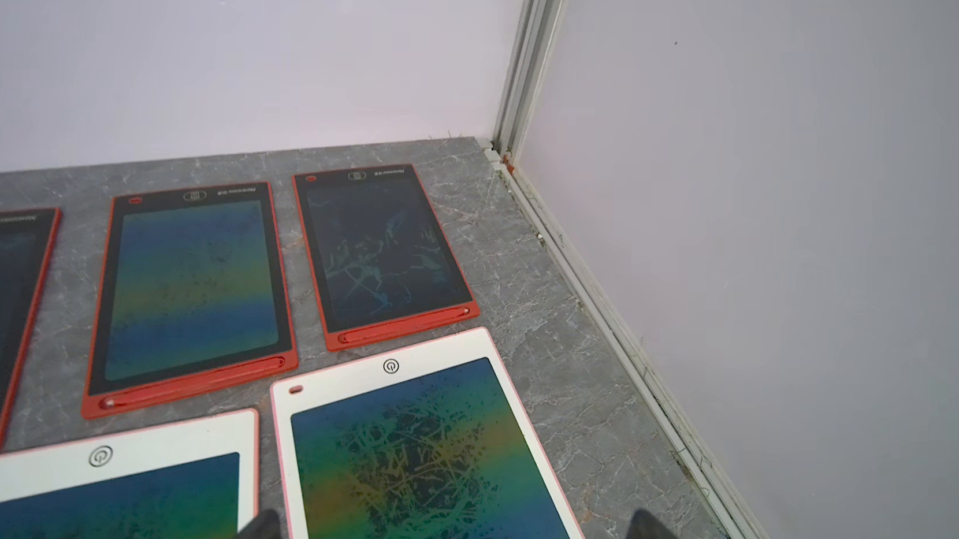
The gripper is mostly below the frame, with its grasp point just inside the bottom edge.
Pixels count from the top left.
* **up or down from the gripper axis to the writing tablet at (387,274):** down
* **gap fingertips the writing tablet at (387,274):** 32 cm
